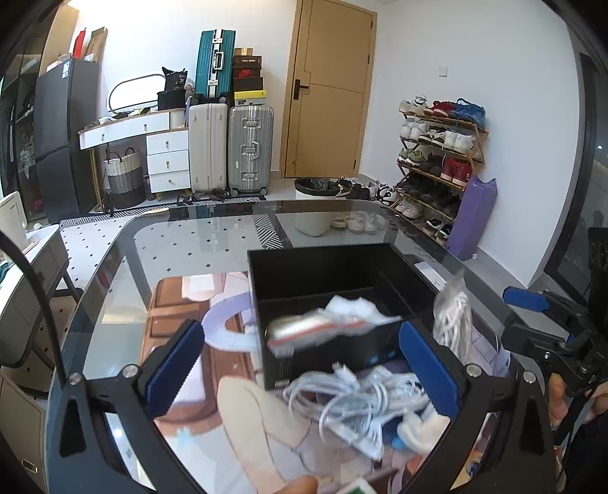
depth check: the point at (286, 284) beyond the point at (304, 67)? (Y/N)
N

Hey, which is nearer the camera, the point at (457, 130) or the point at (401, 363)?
The point at (401, 363)

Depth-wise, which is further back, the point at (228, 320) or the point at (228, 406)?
The point at (228, 320)

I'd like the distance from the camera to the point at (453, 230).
125.9 centimetres

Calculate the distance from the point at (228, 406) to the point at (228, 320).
10.2 centimetres

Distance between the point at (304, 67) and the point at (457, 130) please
154.7 centimetres

